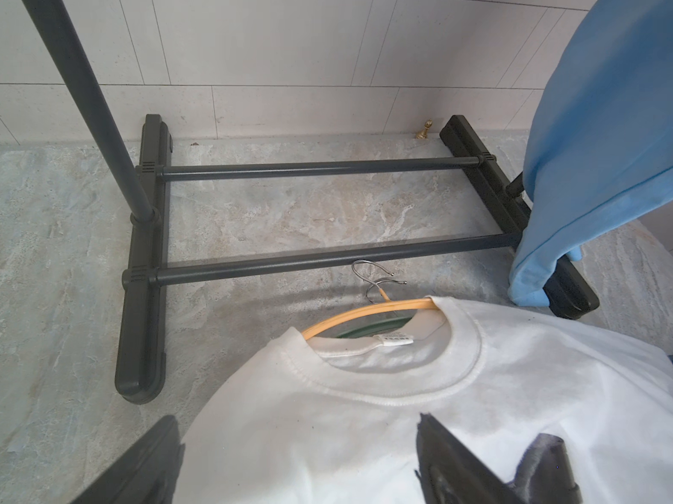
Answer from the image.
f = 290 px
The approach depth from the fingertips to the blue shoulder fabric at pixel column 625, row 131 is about 8.1 inches.
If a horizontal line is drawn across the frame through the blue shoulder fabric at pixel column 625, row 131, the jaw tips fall below it.
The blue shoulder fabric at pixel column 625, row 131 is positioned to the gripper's right.
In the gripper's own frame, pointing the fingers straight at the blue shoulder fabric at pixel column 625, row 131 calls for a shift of 11.2 inches to the right and 2.8 inches up.
